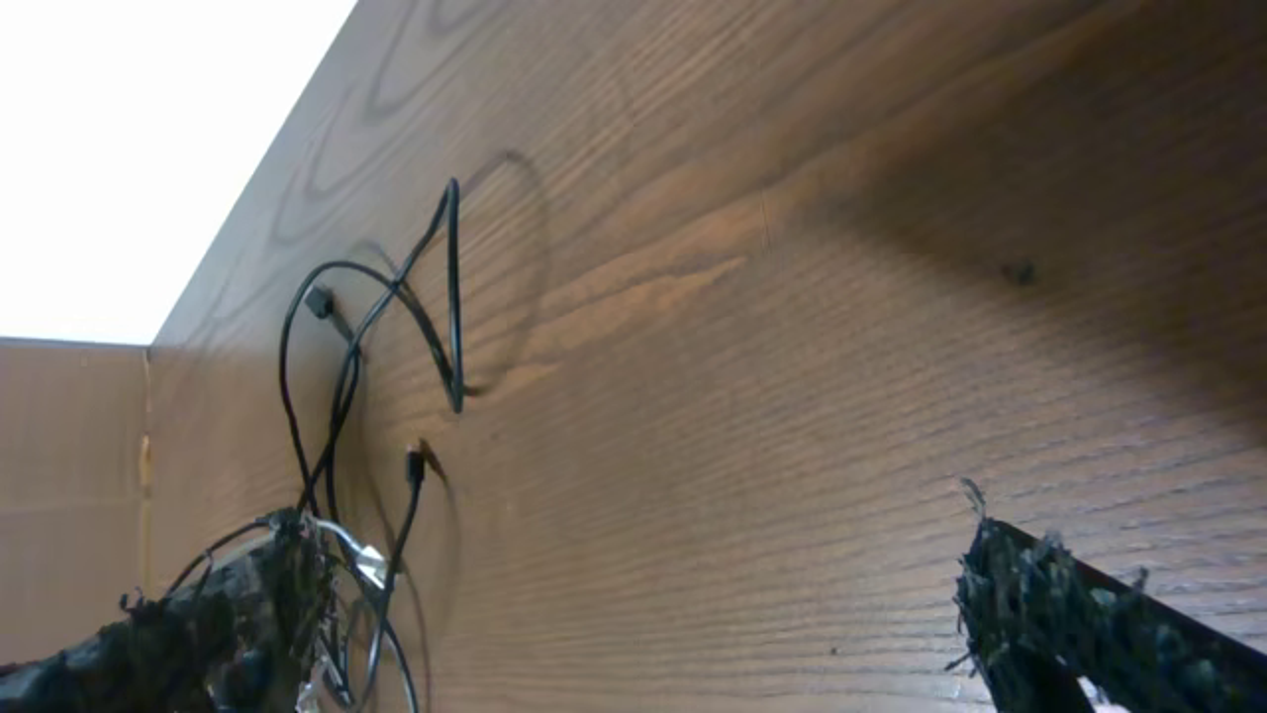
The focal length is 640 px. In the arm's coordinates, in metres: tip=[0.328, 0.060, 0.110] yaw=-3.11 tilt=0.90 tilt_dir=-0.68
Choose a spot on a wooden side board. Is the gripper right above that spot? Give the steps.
Wooden side board: at (864, 258)
Going straight down, the gripper lands at: (923, 513)
Error right in the picture ≈ -0.014 m
Error up in the picture ≈ 0.076 m
Picture right, in the arm's axes = (cos(yaw), sin(yaw)) = (cos(-3.11), sin(-3.11)) = (-1.000, -0.032)
Picture up, in the arm's axes = (-sin(yaw), cos(yaw)) = (0.032, -1.000)
Move = error right · picture right + error up · picture up = -0.014 · (-1.000, -0.032) + 0.076 · (0.032, -1.000) = (0.016, -0.076) m
New position = tip + move = (0.328, 0.060) + (0.016, -0.076) = (0.344, -0.016) m
Distance to move = √(0.016² + (-0.076)²) = 0.078 m
Lined up (within 0.02 m)? 0.078 ≥ 0.02, so no
